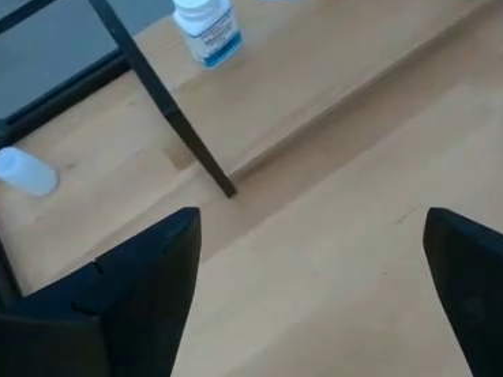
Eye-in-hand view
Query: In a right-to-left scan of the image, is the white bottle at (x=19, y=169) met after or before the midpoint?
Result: after
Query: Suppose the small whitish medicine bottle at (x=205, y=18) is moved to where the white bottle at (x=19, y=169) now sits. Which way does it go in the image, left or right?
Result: left
